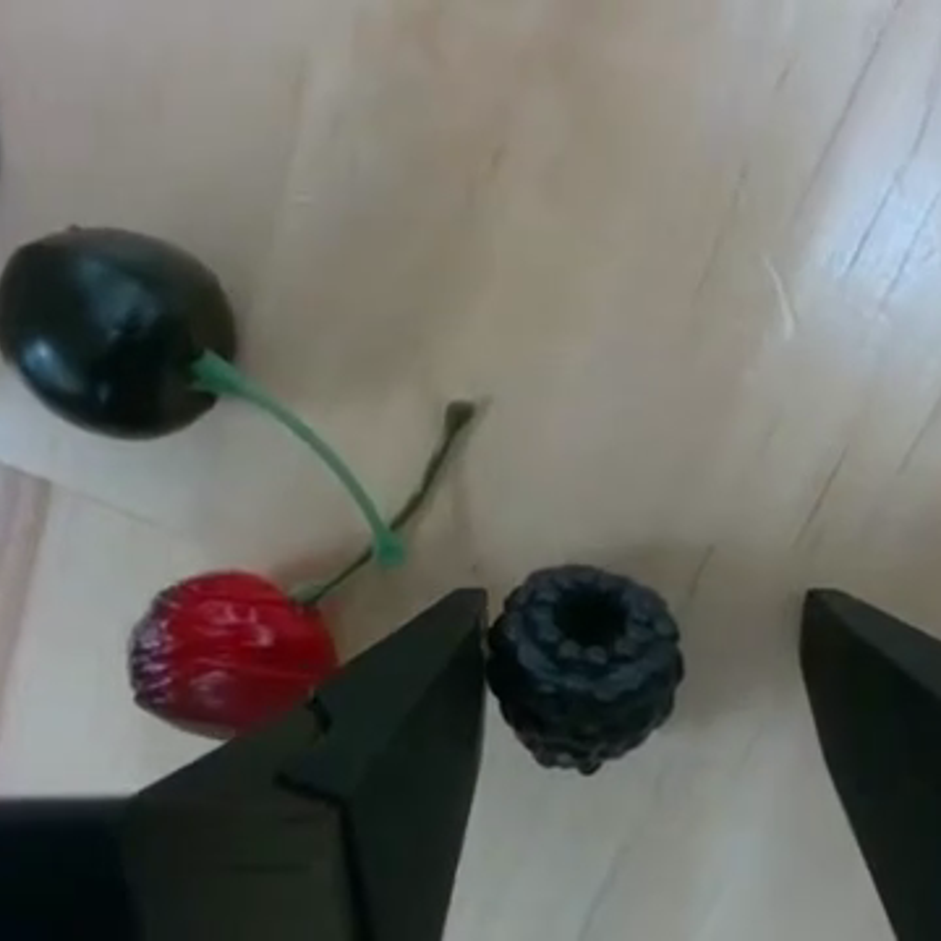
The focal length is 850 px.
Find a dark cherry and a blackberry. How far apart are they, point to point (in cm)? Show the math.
Dark cherry: pixel (111, 333), depth ≈ 9.9 cm
Blackberry: pixel (589, 665), depth ≈ 10.7 cm
Gap across the image ≈ 6.9 cm
Depth gap = 10.7 − 9.9 = 0.8 cm
Total distance = √(gap across the image² + depth gap²) = √(6.9² + 0.8²) = 6.9 cm
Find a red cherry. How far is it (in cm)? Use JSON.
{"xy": [231, 649], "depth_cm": 10.9}
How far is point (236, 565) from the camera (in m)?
0.14
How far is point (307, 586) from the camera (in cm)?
13.1
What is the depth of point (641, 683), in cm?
10.7
